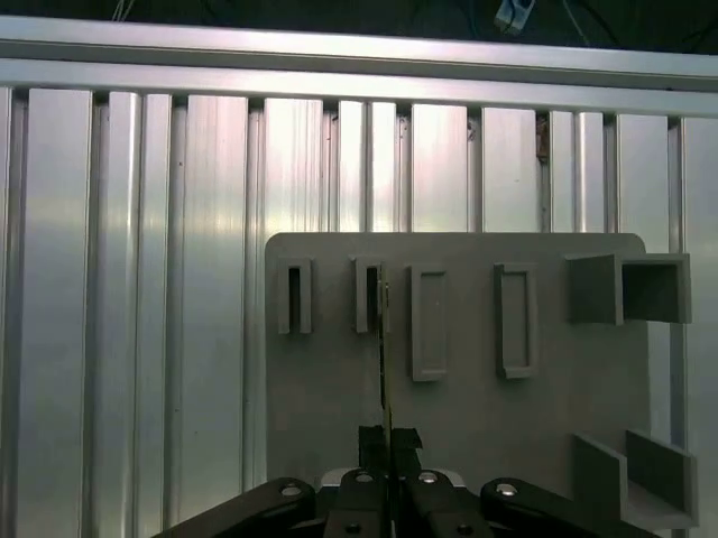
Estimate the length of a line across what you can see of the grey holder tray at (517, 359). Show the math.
Real span ≈ 20.5 cm
Opposite edges: (267, 379), (648, 381)
Span in pixels = sqrt((648 - 267)^2 + (381 - 379)^2) = 381 px
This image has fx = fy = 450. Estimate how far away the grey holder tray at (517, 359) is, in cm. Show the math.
Distance = focal length * real span / span in pixels = 450 * 20.5 / 381 = 24.2 cm
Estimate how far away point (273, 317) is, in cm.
22.7
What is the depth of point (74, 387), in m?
0.22
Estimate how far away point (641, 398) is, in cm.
24.0
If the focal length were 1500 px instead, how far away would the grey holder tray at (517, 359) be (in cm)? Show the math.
Distance = focal length * real span / span in pixels = 1500 * 20.5 / 381 = 80.7 cm
